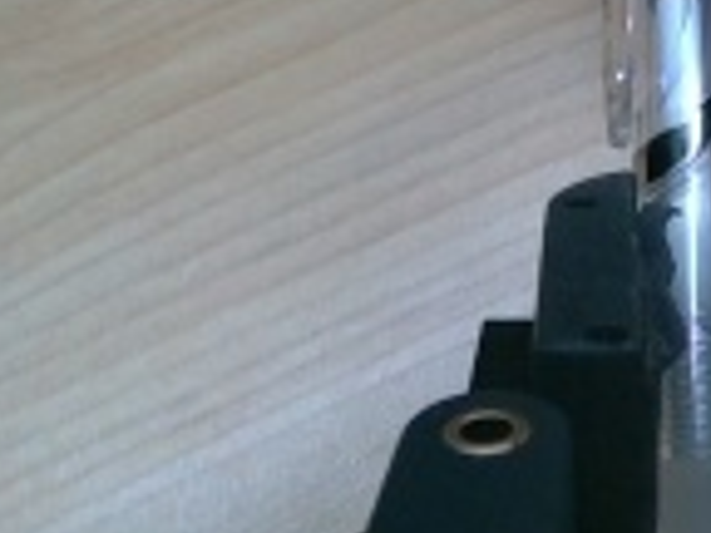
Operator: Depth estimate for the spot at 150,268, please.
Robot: Approximately 18.3cm
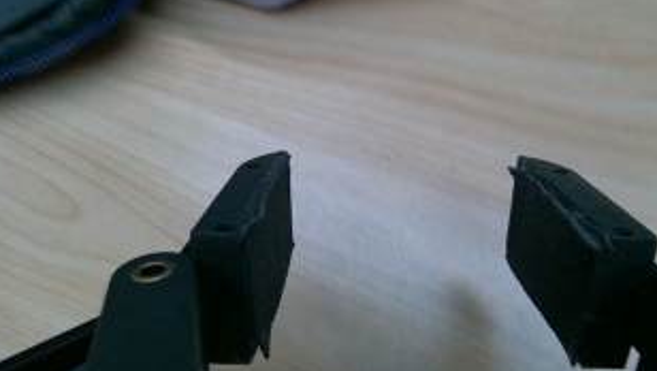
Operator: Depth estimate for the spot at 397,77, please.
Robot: Approximately 16.0cm
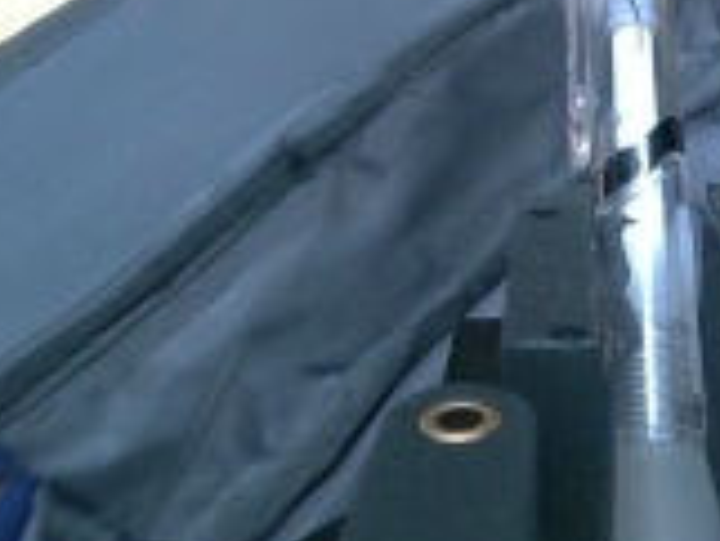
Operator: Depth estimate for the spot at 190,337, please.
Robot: Approximately 16.7cm
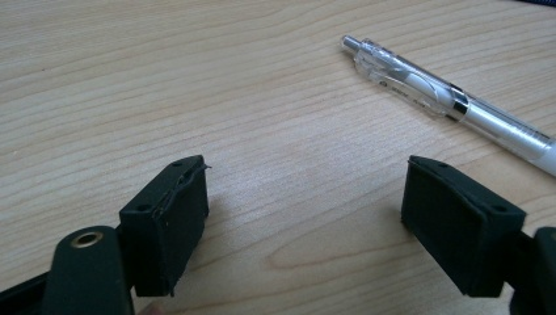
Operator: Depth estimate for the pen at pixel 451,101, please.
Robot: Approximately 12.0cm
